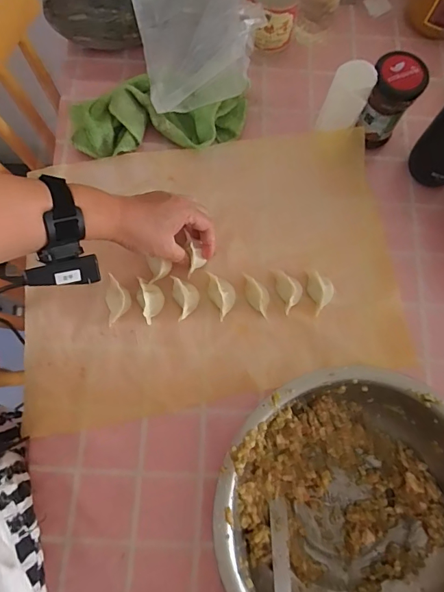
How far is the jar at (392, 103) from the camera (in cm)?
54.9
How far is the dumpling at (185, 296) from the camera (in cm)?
51.3
